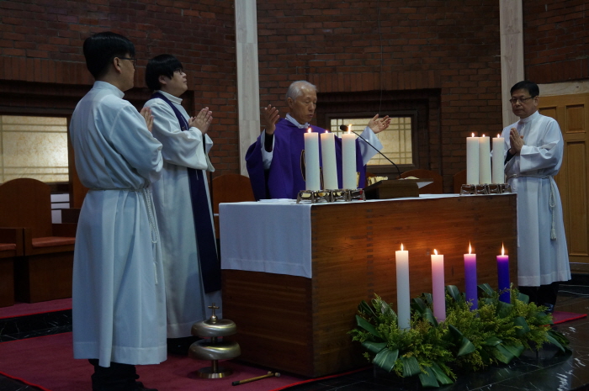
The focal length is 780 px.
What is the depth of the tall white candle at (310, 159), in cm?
419.9
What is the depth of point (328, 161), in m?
4.242
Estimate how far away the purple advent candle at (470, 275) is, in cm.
441.3
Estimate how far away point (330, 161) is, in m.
4.242
